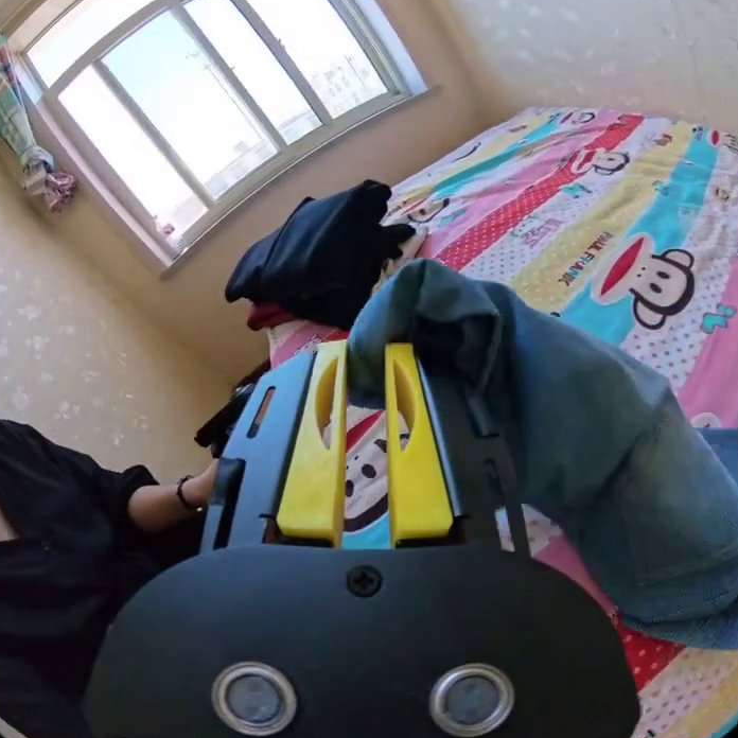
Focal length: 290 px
Behind the spot at pixel (361,437), at a greater camera distance, sits the spot at pixel (116,367), by five hundred forty-nine millimetres.
Of the spot at pixel (120,335) and the spot at pixel (102,406), the one in front from the camera's view is the spot at pixel (102,406).
Along the camera's viewing axis, the spot at pixel (98,288) is one thousand seventy-eight millimetres out.
The real-world distance between the spot at pixel (98,288) and the spot at pixel (102,406) is approximately seven hundred five millimetres.
Relative to the camera, the spot at pixel (169,446) sits at a depth of one thousand sixty-three millimetres.
